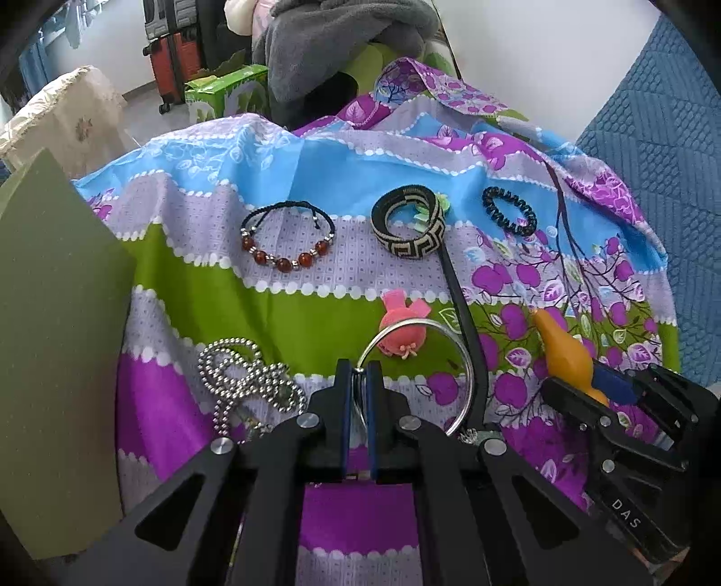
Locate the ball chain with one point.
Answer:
(246,379)

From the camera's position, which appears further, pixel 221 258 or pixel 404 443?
pixel 221 258

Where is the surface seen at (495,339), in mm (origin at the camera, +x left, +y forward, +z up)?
(-85, 154, -26)

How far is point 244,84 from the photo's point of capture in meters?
0.429

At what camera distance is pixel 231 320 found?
0.423ft

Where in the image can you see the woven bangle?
[409,223]

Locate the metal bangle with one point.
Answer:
(433, 356)

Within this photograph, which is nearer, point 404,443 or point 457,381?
point 404,443

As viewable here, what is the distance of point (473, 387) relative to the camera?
0.133m

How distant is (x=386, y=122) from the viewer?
360 mm

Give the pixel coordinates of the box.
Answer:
[54, 343]

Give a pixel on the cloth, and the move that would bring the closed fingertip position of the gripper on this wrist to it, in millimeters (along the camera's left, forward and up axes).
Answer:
[280, 311], offset (40, 11, 27)

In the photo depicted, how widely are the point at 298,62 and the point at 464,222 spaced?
442mm

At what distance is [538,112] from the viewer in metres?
0.339

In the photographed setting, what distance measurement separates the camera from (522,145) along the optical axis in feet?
0.755

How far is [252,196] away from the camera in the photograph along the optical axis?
0.166m

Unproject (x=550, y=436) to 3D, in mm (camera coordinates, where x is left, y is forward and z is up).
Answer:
(-125, 130, -90)

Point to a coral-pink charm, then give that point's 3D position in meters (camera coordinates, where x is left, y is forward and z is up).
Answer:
(399, 331), at (-0.021, 0.133, -0.017)

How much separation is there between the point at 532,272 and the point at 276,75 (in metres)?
0.555

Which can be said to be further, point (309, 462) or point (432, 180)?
point (432, 180)

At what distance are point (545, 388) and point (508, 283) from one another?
0.072 meters

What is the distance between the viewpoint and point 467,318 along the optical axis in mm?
154
